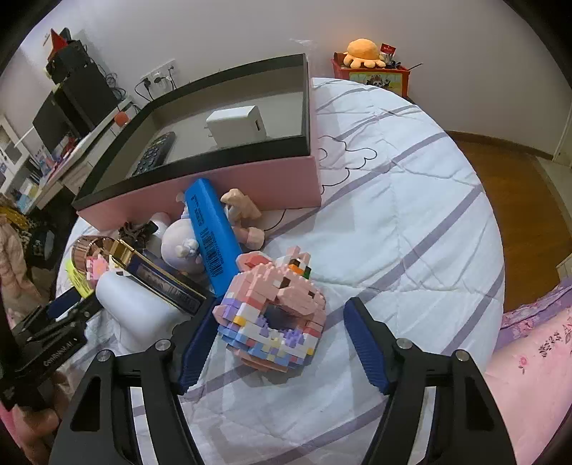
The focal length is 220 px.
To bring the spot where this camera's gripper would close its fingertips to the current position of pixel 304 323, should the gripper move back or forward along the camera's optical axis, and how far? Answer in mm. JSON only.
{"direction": "back", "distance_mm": 25}

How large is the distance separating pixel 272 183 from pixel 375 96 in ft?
0.71

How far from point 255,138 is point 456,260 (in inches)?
7.72

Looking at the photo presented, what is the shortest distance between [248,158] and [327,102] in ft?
0.59

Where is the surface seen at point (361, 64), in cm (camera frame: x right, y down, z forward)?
(33.9, -76.8, 65.3)

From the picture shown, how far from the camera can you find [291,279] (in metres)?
0.10

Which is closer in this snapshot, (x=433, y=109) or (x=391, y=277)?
(x=391, y=277)

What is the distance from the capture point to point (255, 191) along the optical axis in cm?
14.7

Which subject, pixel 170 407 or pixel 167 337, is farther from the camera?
pixel 167 337

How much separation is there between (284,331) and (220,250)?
0.06 m

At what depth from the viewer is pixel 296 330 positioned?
102 mm

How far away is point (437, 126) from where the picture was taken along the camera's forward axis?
0.588 ft

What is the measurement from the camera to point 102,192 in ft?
0.51

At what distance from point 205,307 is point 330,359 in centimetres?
7.0

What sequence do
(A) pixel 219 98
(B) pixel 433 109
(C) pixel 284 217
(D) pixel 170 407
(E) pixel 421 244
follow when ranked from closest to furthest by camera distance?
(D) pixel 170 407 < (E) pixel 421 244 < (C) pixel 284 217 < (A) pixel 219 98 < (B) pixel 433 109

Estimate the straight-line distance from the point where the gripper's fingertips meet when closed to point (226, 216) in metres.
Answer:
0.06

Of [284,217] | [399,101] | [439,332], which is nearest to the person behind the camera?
[439,332]

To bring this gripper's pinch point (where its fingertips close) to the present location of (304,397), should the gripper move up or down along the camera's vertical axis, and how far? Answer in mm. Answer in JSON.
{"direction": "down", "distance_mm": 45}

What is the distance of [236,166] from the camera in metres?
0.13

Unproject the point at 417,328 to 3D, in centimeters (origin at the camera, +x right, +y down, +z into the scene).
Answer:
(7.5, 4.7, 10.0)

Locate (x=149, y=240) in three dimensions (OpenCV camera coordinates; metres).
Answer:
(-0.100, -0.003, 0.145)

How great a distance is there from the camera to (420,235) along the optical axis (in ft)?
0.41

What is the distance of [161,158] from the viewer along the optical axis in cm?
23.4

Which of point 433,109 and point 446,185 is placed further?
point 433,109

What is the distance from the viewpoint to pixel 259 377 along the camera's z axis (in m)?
0.11

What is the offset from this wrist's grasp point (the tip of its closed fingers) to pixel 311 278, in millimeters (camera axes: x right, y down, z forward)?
(17, -17, 1)

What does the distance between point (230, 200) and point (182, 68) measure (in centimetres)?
122.3
